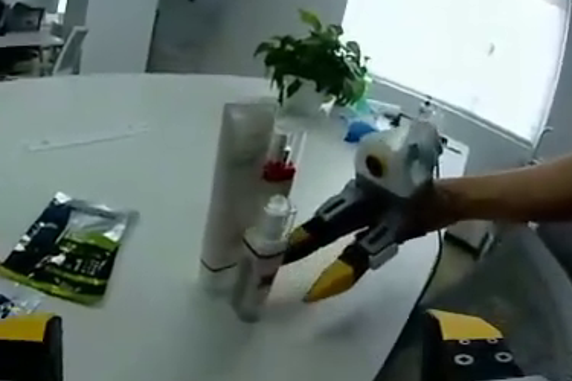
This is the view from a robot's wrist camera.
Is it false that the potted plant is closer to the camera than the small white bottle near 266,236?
Yes
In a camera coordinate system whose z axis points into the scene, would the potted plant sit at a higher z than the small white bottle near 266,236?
Yes
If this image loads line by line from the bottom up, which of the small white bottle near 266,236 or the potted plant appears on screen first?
The small white bottle
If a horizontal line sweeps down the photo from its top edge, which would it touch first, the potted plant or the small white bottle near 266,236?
The potted plant
